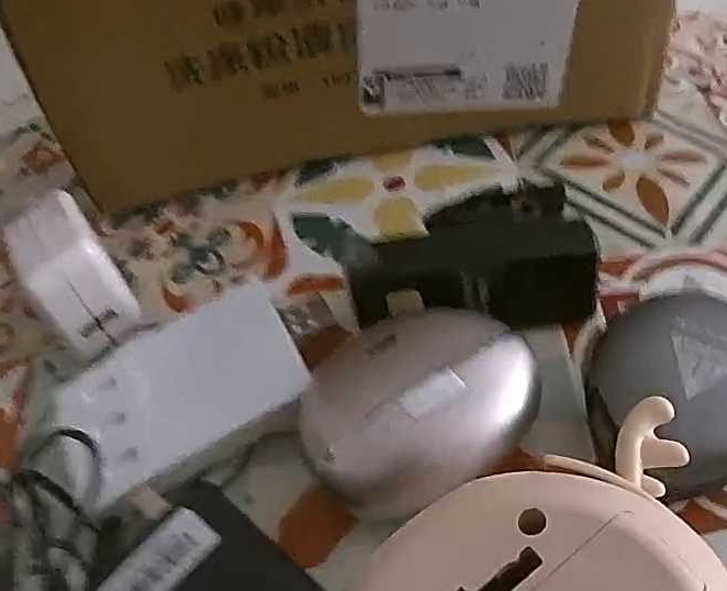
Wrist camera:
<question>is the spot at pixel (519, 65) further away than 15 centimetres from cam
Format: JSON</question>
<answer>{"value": true}</answer>
